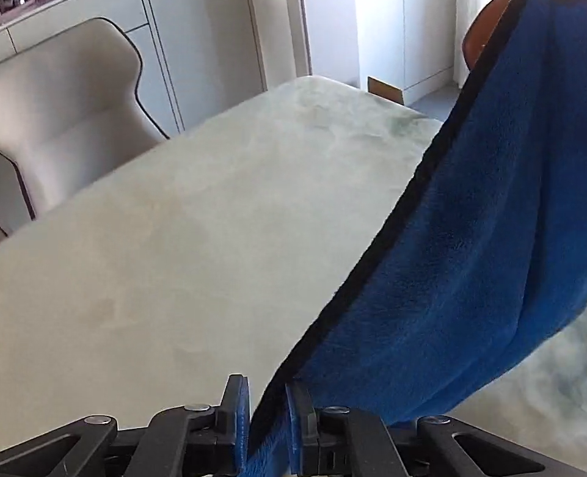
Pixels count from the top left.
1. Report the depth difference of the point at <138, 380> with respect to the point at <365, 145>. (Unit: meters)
-0.244 meters.
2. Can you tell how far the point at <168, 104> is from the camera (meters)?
1.471 meters.
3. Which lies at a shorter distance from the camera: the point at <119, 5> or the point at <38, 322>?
The point at <38, 322>.
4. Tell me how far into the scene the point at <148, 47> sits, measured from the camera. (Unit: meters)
1.310 meters.
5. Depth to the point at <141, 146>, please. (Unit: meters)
1.180 meters.
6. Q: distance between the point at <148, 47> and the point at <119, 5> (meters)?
0.177 meters.
